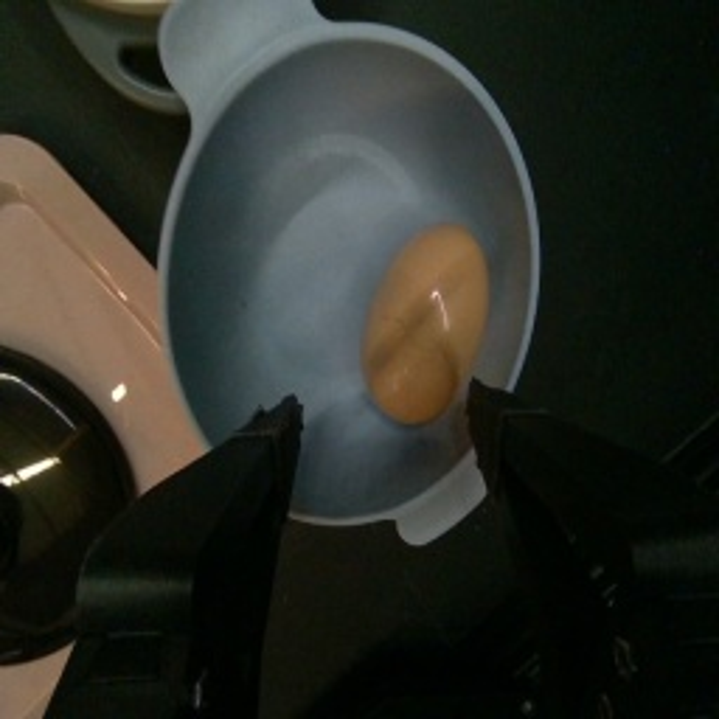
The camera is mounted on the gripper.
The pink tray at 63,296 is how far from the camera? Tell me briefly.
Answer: About 17.1cm.
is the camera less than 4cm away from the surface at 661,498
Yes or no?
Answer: No.
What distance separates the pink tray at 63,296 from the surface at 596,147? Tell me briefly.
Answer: Roughly 23.2cm.
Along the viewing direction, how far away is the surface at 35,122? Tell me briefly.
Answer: Roughly 16.1cm.
